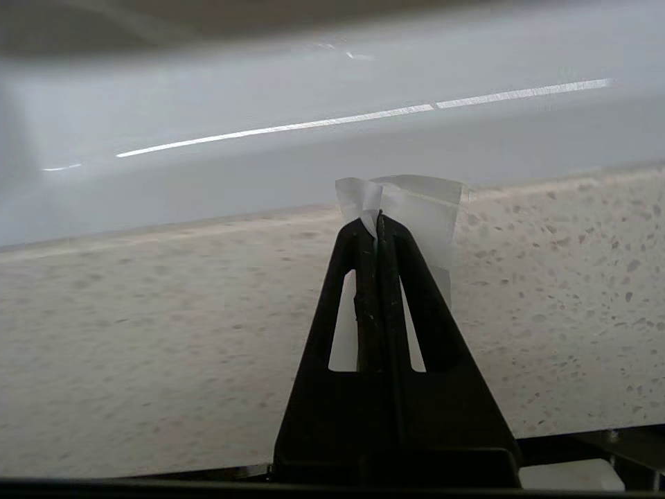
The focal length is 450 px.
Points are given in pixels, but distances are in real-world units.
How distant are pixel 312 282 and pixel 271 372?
0.050 metres

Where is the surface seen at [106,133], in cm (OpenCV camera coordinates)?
(-14.6, -7.5, 29.3)

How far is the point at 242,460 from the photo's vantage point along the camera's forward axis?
0.225 metres

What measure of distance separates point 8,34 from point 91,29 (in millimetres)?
47

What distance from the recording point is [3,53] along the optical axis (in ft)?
0.884

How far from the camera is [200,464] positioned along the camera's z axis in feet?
0.747

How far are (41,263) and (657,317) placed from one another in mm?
264

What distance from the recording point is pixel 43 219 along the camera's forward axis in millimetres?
278

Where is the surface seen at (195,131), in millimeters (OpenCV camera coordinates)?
(-88, -76, 291)

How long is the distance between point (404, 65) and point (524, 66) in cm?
7.3

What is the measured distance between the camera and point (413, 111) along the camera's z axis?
0.284 metres

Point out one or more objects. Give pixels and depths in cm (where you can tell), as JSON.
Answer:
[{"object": "counter", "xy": [100, 333], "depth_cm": 20.0}, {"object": "packet", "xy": [429, 208]}]

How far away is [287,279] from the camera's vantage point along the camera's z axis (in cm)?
18.9

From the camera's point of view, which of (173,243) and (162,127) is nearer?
(173,243)

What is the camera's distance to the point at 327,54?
27.8 cm

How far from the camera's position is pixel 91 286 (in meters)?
0.192

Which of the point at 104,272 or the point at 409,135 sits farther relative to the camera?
the point at 409,135
